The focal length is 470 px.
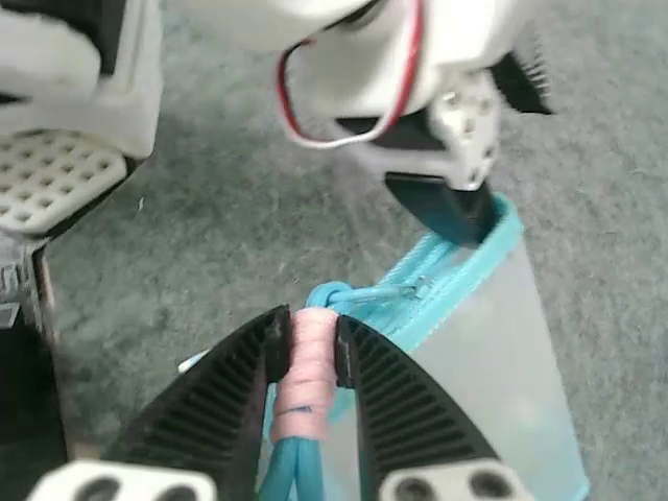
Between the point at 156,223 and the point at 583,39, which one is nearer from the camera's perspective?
the point at 156,223

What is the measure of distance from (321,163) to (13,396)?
0.619ft

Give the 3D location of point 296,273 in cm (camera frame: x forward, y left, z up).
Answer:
(26.2, 2.6, -1.3)

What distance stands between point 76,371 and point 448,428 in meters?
0.202

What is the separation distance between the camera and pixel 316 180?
0.272 m

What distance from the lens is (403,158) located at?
0.476 feet

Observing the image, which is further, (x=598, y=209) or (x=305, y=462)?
(x=598, y=209)

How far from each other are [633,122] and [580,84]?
0.170 feet

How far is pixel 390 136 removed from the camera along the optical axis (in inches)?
5.32

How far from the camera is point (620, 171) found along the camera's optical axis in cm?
34.1

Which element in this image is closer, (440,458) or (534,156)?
(440,458)

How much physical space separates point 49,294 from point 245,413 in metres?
0.181

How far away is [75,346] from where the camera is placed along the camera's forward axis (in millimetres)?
227

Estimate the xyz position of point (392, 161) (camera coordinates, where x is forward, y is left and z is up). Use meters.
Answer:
(0.149, -0.016, 0.028)

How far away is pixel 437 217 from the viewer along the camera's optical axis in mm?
159

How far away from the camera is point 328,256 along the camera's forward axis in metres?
0.268

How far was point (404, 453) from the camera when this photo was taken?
0.084 metres

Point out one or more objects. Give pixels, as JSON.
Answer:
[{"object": "cyan cord", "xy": [297, 463]}]
